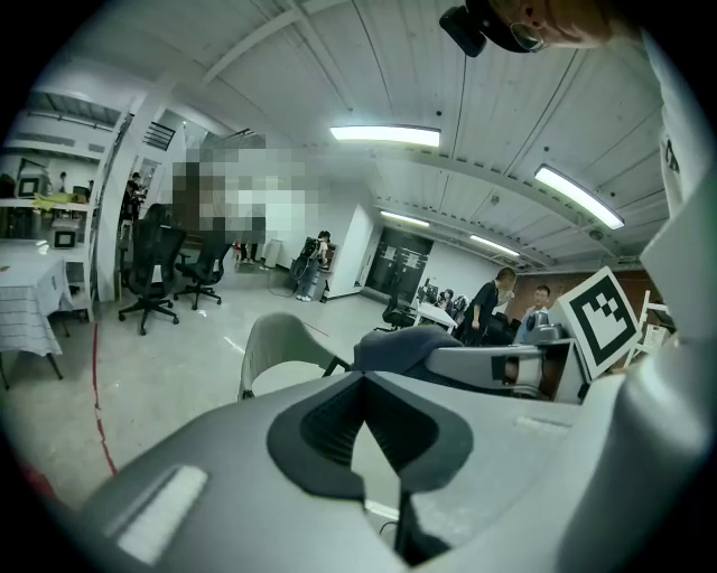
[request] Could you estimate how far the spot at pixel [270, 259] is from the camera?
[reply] Around 3.871 m
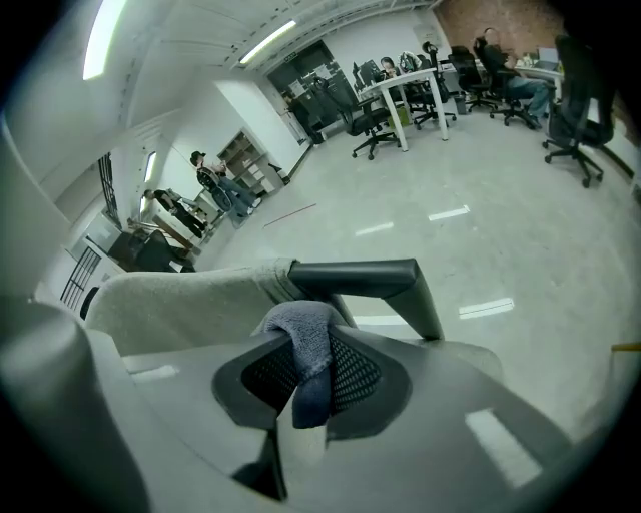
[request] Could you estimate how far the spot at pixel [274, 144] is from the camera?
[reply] Around 2.545 m
